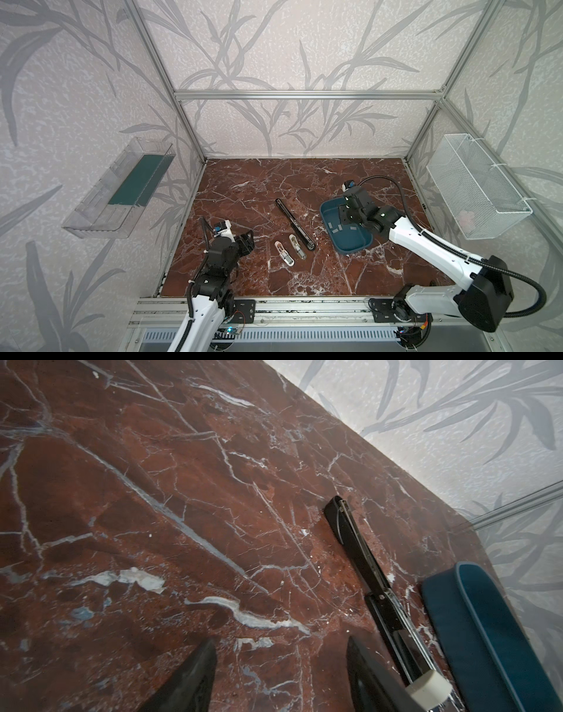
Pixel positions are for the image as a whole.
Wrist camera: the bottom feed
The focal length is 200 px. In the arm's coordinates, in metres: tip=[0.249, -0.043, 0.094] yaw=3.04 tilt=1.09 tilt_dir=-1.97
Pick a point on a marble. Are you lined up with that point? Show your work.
Marble: pixel (281, 640)
Where the gripper would land if lowered straight down: (224, 655)
Gap right in the image: about 0.052 m
Gap up in the image: about 0.012 m
Image right, in the arm's axes = (cos(yaw), sin(yaw)) = (cos(3.04), sin(3.04)) = (-0.995, 0.101)
Image up, in the arm's axes = (-sin(yaw), cos(yaw)) = (-0.101, -0.995)
Move = gap right * image right + gap up * image up = 0.052 * (-0.995, 0.101) + 0.012 * (-0.101, -0.995) = (-0.053, -0.007) m
Goal = tip + move = (0.249, -0.043) + (-0.053, -0.007) = (0.196, -0.050) m
Length of the move = sqrt((-0.053)^2 + (-0.007)^2) = 0.053 m
Lined up (within 0.02 m)? 0.053 >= 0.02, so no
